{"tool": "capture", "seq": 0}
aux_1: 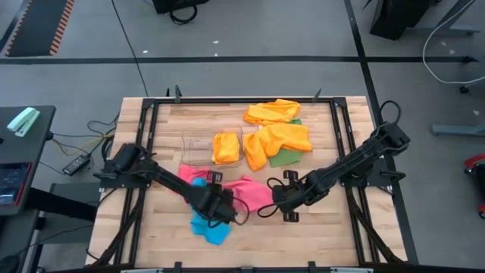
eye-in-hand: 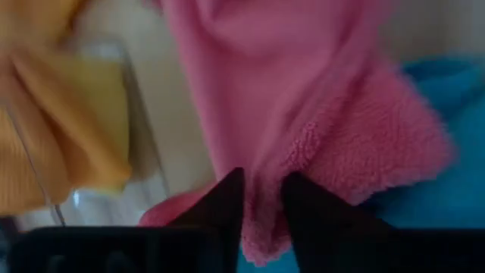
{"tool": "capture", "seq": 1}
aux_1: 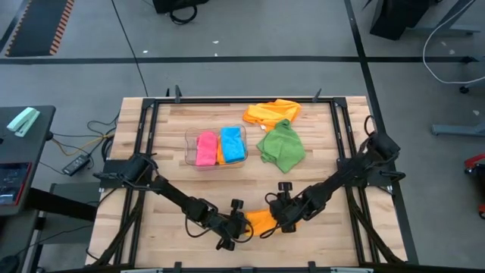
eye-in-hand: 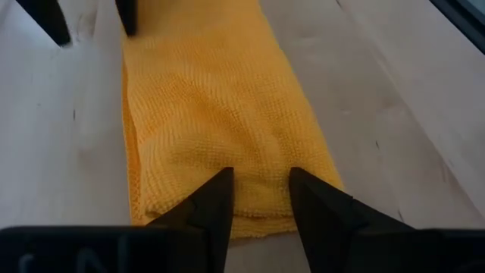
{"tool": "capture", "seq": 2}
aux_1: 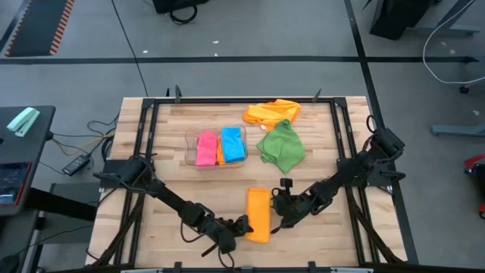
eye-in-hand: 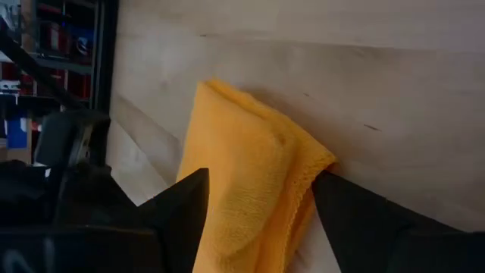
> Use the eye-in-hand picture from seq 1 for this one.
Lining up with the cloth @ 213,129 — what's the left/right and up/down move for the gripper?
25 millimeters left, then 19 millimeters up
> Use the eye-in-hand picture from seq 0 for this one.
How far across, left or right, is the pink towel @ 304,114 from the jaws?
16 millimeters right
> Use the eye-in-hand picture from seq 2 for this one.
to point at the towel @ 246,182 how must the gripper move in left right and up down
9 millimeters left, then 5 millimeters down
